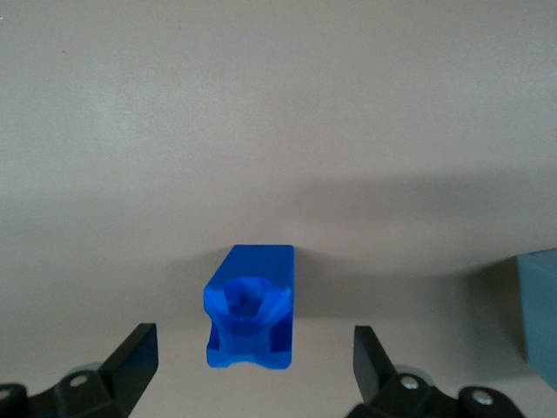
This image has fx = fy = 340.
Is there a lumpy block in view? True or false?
True.
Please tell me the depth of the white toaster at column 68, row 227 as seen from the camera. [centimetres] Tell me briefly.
I can't find the white toaster in this picture.
